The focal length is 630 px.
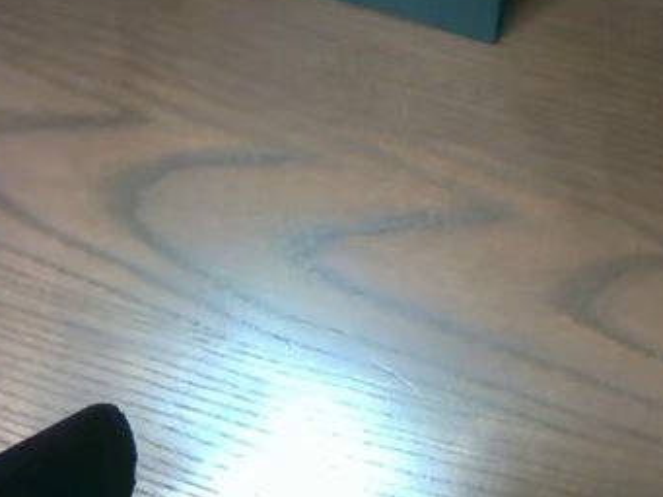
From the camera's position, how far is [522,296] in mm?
301

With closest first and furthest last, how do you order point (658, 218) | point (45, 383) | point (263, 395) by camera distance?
point (658, 218), point (263, 395), point (45, 383)

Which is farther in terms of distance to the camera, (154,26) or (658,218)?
(154,26)

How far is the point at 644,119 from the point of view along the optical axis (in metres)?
0.288

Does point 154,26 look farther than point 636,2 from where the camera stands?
Yes

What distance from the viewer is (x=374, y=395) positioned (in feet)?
1.039

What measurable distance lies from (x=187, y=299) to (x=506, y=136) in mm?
181

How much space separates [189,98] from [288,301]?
11.7 cm

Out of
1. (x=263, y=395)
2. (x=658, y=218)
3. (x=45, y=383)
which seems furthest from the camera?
(x=45, y=383)

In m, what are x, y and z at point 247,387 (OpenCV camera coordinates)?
(-0.040, 0.069, 0.331)

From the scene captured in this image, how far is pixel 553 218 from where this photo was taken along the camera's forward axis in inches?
11.72

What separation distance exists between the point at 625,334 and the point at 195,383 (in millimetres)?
216

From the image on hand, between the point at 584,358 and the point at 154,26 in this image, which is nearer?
the point at 584,358

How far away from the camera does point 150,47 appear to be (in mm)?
344

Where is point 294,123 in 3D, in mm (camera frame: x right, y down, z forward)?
(-18, -64, 327)

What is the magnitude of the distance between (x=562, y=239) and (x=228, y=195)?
6.69 inches

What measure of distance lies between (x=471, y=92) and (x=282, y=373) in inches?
6.69

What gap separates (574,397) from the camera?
0.967 ft

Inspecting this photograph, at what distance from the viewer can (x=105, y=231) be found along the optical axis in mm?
348

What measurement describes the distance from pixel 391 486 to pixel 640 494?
0.121m

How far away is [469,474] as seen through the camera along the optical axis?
306 mm

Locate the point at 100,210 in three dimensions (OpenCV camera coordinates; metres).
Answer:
(-0.117, -0.020, 0.349)

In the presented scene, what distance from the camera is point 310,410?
324mm
